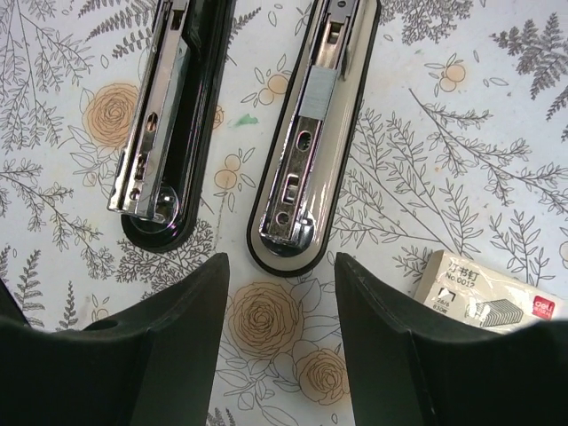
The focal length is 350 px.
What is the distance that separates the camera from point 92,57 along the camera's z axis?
21.2cm

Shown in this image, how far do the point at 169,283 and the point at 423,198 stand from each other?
14.2 cm

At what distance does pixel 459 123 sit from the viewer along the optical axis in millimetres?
179

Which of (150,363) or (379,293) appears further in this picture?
(379,293)

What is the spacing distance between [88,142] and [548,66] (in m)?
0.256

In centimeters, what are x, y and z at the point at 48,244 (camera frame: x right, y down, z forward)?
(-13.7, 1.6, 20.1)

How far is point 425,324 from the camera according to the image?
0.075 meters

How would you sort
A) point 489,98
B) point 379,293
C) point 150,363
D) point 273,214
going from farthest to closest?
1. point 489,98
2. point 273,214
3. point 379,293
4. point 150,363

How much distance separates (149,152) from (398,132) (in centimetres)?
12.6

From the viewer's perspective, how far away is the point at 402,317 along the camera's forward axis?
0.080m

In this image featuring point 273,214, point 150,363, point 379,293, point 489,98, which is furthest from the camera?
point 489,98

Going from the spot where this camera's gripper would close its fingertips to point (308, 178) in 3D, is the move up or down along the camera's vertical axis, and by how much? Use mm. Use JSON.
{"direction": "up", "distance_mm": 36}

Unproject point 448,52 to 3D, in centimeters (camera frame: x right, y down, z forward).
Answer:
(8.8, -8.8, 18.4)

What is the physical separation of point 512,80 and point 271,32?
0.132 metres

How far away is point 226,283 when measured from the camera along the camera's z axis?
0.464 ft

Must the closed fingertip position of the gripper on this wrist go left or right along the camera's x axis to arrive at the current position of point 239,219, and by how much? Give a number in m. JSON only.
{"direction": "left", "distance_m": 0.023}

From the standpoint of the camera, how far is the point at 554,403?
33mm

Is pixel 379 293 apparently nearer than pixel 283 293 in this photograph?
Yes

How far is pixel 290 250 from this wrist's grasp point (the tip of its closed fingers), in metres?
0.024

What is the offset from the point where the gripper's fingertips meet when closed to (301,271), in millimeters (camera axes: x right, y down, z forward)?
(10, 8, 28)

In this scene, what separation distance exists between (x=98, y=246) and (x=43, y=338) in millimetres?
175

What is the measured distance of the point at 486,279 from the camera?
15.2 cm

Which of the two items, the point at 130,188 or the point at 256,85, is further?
the point at 256,85

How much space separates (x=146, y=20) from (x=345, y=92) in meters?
0.132

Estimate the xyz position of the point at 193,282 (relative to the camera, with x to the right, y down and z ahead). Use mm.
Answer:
(-28, 20, 106)

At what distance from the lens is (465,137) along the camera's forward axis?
0.178 metres

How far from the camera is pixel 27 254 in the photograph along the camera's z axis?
7.95 inches
